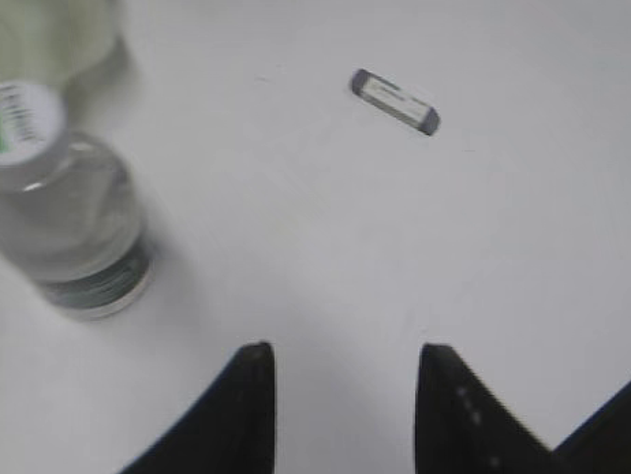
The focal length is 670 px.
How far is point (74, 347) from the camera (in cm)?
35.0
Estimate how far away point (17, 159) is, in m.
0.212
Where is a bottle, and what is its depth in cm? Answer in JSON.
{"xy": [62, 213], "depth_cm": 25.0}
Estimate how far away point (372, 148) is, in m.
0.419
